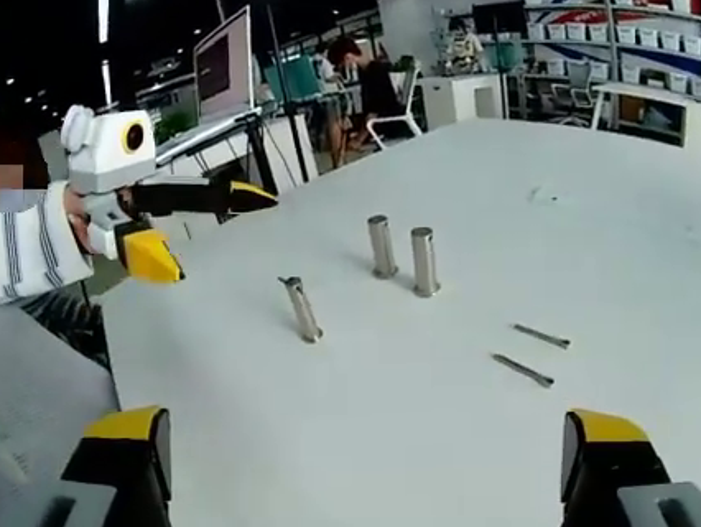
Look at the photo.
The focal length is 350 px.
What distance separates the spot at pixel (453, 144) from the loose cotter pins seen at (540, 338)? I need it in metres.

~0.664 m

0.45 m: is the loose cotter pins seen at (540, 338) farther than that from the camera? Return a boolean.

false

Taking the spot at pixel (517, 127) as the closer one, how much farther is the spot at pixel (614, 99)? I need it in metres.

by 2.423 m

What is the distance between the spot at pixel (336, 409) and the spot at pixel (440, 145), measured point to point? I need it in metres.

The distance is about 0.730 m.

Measure the straight-line distance from the spot at pixel (334, 359) to the spot at pixel (614, 99). I need it in metres.

It's about 5.194 m.

Can you tell how far the spot at pixel (282, 516) is from the camera? I need it in metres.

Roughly 0.169 m from the viewpoint.

Measure the straight-line distance from the spot at pixel (517, 127) to the spot at pixel (282, 516). I need it in metres.

They're about 1.035 m apart.

From the camera's point of view, is the spot at pixel (334, 359) more than 0.6 m away? Return a boolean.

false

